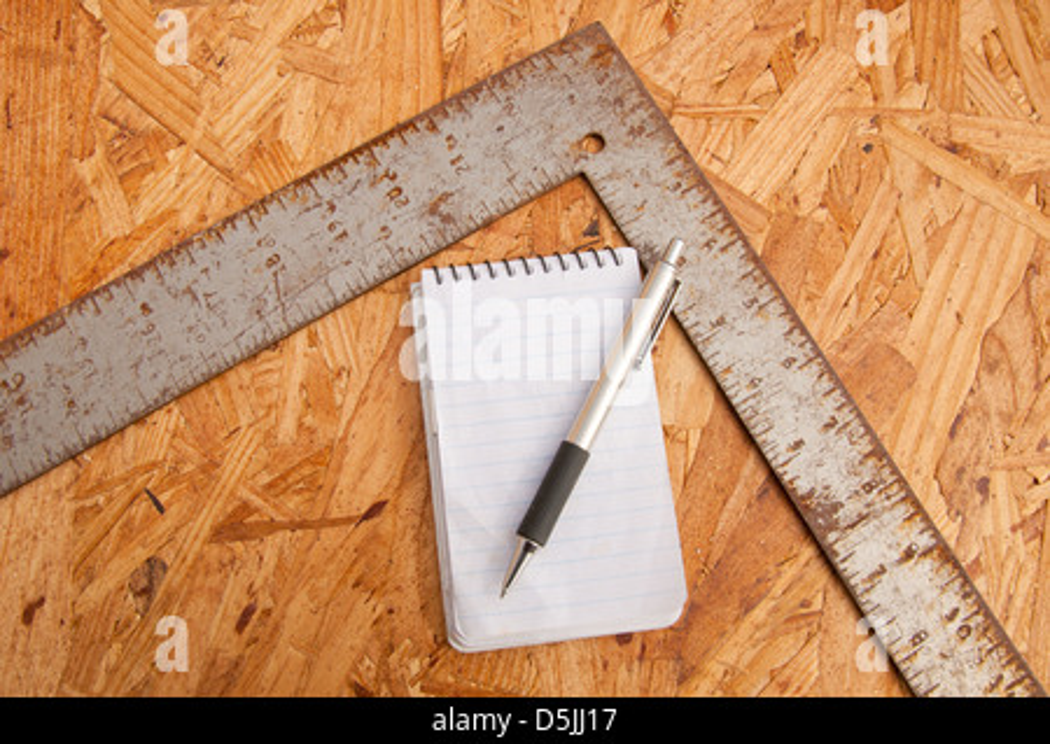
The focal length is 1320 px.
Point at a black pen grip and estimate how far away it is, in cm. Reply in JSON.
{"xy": [554, 493], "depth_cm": 44.7}
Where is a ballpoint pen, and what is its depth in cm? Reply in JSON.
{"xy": [598, 406], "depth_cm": 45.5}
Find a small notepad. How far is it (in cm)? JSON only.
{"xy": [512, 439], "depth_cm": 46.1}
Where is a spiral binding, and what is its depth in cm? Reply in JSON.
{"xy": [528, 264], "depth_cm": 47.4}
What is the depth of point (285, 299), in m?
0.470
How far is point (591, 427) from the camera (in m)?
0.453
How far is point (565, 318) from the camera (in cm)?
47.2
